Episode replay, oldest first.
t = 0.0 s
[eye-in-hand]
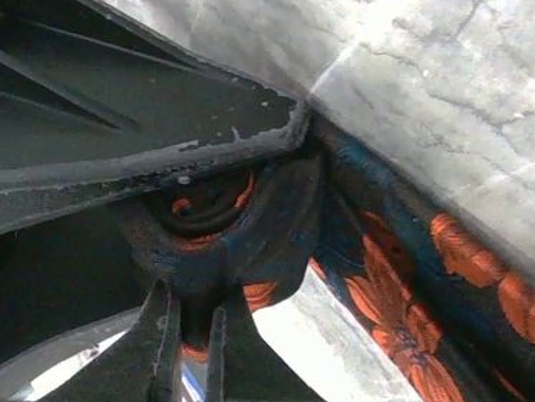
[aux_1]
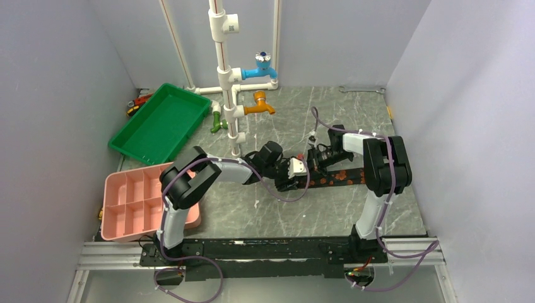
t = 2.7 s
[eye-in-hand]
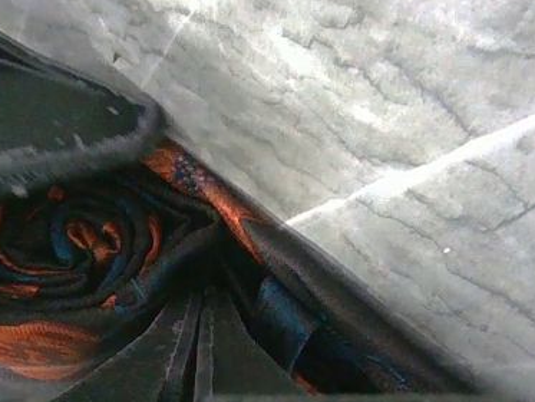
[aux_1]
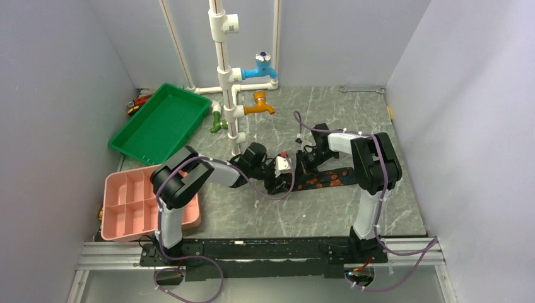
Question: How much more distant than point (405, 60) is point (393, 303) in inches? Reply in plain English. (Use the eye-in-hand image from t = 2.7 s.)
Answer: I'd say 1.2 in.

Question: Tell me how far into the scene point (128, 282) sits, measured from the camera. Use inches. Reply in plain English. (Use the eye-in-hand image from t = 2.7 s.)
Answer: 4.9 in.

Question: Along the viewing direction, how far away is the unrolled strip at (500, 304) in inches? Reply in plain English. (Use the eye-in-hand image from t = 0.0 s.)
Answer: It's 4.5 in away.

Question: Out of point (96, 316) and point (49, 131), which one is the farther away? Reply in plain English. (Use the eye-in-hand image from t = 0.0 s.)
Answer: Looks like point (96, 316).

